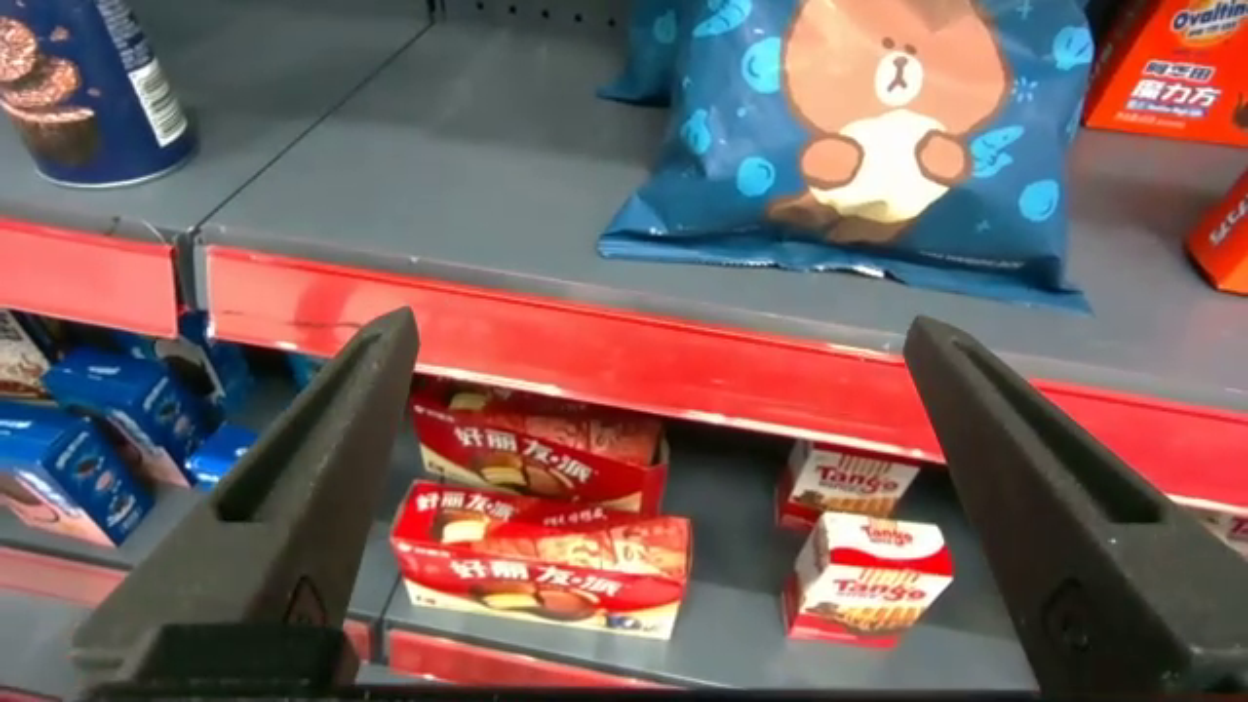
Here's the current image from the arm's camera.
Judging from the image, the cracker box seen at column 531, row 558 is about twenty-four centimetres long.
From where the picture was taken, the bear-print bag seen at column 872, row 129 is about twenty-five centimetres away.
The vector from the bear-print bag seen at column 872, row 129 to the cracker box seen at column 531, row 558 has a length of forty centimetres.
